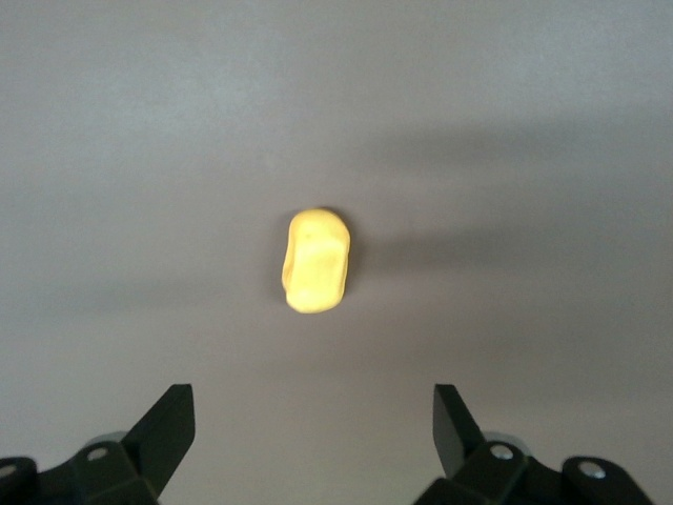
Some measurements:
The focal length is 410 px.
1. How far away does the spot at pixel column 203, row 85 sit from the point where this was shot? Tell me briefly.
The depth is 35.2 cm.
2. i need the depth for the spot at pixel column 544, row 294
Tell me briefly.
40.5 cm or so.
3. what's the real distance the spot at pixel column 230, row 56 to the spot at pixel column 544, row 294
Tell me briefly.
Straight line: 36.7 cm.
